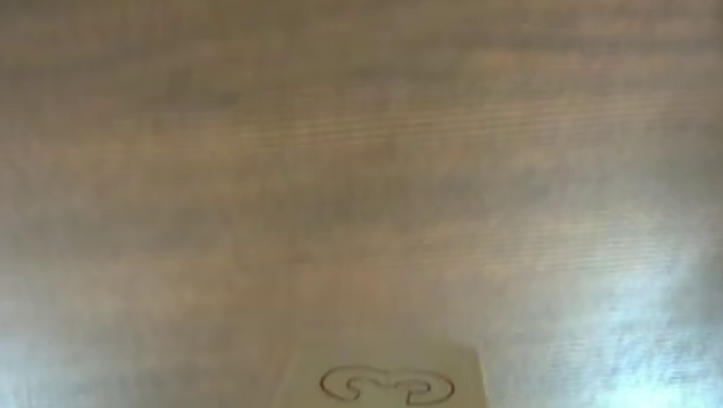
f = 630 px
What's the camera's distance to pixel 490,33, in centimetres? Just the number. 22.5
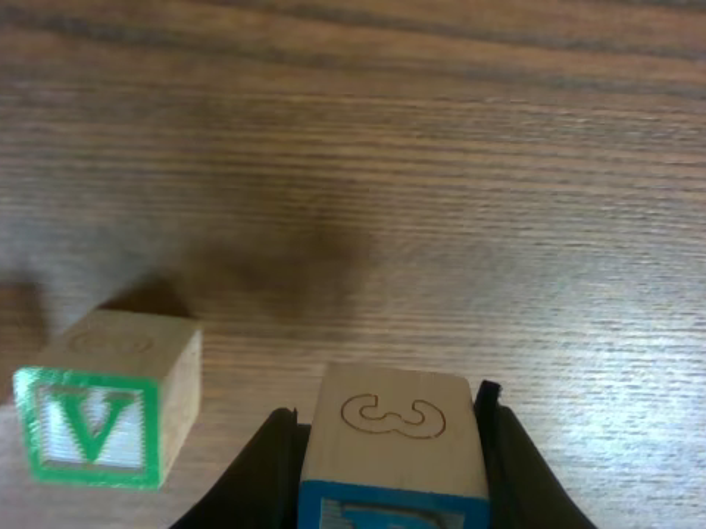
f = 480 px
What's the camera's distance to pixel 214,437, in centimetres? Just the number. 14.4
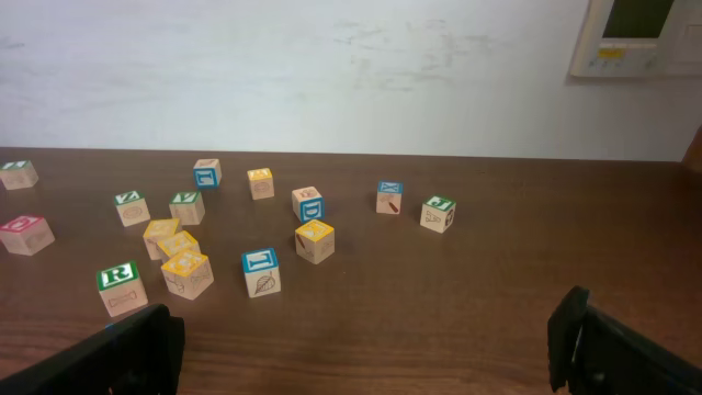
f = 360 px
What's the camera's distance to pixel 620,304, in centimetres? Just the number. 33.0
